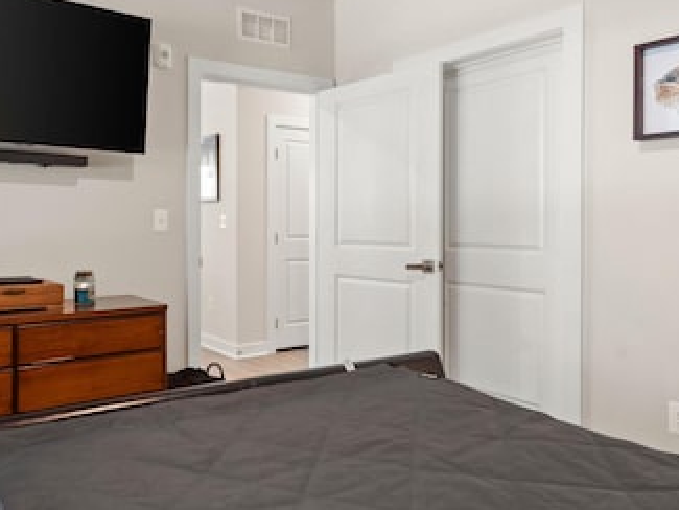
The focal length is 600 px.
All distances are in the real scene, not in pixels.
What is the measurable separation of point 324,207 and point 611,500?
2944 mm

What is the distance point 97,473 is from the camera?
102 cm

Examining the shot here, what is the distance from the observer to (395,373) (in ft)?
6.08

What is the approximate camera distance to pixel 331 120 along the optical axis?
152 inches

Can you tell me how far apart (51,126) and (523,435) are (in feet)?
7.62

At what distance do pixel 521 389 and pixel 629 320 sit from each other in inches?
27.9

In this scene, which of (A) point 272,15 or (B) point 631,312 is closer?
(B) point 631,312

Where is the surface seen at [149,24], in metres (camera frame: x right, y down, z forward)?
(-0.96, -1.16, 2.85)

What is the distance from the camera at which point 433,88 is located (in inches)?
130

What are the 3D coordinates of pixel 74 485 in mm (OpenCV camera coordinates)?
(-443, 383, 960)

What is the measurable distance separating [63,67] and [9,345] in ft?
4.27

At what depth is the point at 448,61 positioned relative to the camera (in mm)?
3355

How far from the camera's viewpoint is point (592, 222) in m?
2.90

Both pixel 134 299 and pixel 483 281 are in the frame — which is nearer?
pixel 134 299

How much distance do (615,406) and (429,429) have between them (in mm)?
1762

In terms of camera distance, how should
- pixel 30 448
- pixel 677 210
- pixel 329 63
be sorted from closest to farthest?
pixel 30 448 < pixel 677 210 < pixel 329 63

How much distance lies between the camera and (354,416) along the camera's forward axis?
143cm

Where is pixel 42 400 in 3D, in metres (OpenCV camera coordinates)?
(-1.22, 0.60, 2.34)

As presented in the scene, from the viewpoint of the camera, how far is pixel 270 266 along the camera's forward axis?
5.21 meters

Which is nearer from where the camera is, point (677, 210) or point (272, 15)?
point (677, 210)

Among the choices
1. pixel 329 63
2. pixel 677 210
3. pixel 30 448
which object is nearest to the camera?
pixel 30 448

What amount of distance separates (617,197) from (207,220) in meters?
3.47

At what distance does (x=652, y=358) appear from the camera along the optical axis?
2743 mm
